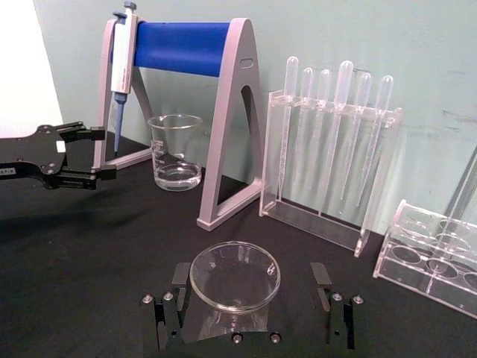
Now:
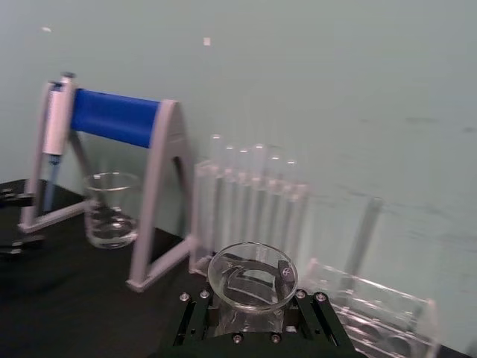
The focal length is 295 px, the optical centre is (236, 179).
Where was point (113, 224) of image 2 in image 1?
[178, 169]
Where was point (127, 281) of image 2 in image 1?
[198, 219]
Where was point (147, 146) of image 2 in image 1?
[217, 74]
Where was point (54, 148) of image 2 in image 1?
[119, 86]
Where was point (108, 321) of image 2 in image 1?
[181, 255]
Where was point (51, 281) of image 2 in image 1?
[124, 217]
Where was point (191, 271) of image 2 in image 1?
[261, 213]
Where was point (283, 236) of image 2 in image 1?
[366, 175]
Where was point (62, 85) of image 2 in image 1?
[125, 17]
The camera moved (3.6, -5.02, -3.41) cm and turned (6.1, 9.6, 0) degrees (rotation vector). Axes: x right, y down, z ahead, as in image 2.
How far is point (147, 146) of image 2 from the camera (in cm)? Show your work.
Same point in image 1: (217, 74)
Lens distortion: small
With the camera's turn undone = (217, 74) rotated by (-6.1, -9.6, 0) degrees = (168, 106)
Parallax in y = 106 - 146 = -40 px
Pixels from centre = 106 - 179 = -73 px
Depth = (focal length × move down - pixels from centre × move ahead) / parallax = (295 × (-5.02) - (-73) × (-3.41)) / (-40) = (-1480.9 - 248.93) / (-40) = -1729.83 / (-40) = 43.2 cm
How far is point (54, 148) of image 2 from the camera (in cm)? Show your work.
Same point in image 1: (119, 86)
Lens distortion: small
With the camera's turn undone = (119, 86) rotated by (-6.1, -9.6, 0) degrees = (62, 113)
Parallax in y = 113 - 148 = -35 px
Pixels from centre = 113 - 179 = -66 px
Depth = (focal length × move down - pixels from centre × move ahead) / parallax = (295 × (-5.02) - (-66) × (-3.41)) / (-35) = (-1480.9 - 225.06) / (-35) = -1705.96 / (-35) = 48.7 cm
